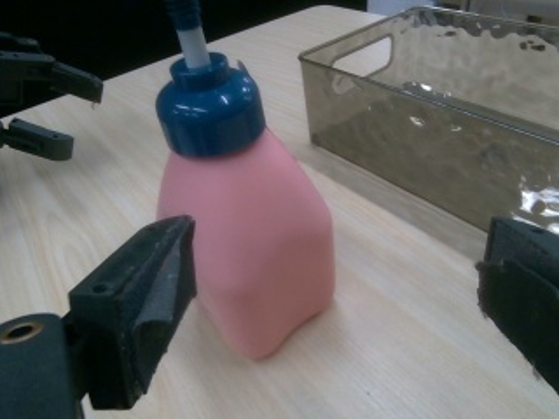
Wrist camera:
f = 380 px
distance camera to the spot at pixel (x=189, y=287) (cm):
9.4
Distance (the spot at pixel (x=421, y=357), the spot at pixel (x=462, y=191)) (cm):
10.4
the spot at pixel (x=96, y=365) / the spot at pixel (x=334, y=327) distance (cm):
15.5
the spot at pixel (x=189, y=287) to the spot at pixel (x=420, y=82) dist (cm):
36.7
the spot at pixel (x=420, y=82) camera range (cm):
38.4
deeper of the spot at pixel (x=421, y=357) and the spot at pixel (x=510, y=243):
spot at pixel (x=421, y=357)
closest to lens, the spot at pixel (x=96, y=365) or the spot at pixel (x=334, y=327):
spot at pixel (x=96, y=365)
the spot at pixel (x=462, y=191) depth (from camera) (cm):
22.9
